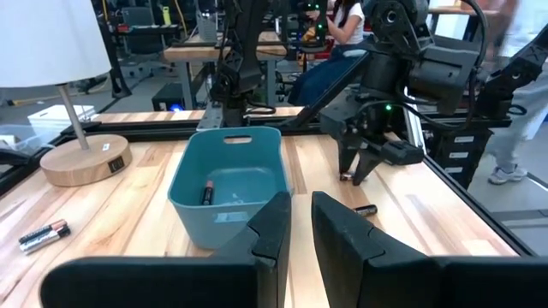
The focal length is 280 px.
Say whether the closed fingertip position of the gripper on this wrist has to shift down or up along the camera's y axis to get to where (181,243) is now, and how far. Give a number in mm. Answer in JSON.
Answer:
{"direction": "down", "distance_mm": 95}

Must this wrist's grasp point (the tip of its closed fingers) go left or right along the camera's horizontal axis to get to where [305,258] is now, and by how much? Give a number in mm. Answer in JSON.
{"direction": "right", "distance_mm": 25}

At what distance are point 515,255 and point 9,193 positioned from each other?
2.499 ft

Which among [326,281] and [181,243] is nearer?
[326,281]

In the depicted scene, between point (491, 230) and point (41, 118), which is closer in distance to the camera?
point (491, 230)

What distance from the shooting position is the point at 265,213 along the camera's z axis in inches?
3.26

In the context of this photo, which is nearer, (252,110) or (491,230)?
(491,230)

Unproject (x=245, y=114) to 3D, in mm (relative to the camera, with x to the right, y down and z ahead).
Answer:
(-70, -96, 619)

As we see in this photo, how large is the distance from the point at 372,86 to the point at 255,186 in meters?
0.244

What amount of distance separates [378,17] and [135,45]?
5412 millimetres

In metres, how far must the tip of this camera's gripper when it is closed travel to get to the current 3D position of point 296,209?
0.320

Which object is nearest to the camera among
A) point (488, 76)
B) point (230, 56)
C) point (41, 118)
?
point (230, 56)

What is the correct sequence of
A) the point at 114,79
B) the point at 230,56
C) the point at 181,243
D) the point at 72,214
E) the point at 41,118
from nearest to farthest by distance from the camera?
1. the point at 181,243
2. the point at 72,214
3. the point at 230,56
4. the point at 41,118
5. the point at 114,79

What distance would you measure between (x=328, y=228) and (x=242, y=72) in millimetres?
502

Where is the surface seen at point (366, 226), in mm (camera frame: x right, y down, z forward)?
(24, 19, 74)

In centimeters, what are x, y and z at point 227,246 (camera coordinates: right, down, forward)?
(-1.1, 2.1, 6.4)

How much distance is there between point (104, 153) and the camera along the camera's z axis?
519mm

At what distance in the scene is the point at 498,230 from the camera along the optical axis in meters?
0.377

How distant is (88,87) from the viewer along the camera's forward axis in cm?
457.2

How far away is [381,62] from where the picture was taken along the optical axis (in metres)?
0.372

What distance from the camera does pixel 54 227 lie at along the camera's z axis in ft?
1.221

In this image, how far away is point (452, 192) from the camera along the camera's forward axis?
0.454 metres

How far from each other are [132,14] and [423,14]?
5457mm

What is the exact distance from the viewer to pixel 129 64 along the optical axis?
16.252 ft

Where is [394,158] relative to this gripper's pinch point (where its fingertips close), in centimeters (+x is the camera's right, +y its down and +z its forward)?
(14.5, -1.7, 25.6)

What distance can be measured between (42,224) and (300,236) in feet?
1.226

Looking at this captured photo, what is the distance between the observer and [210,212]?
30.5cm
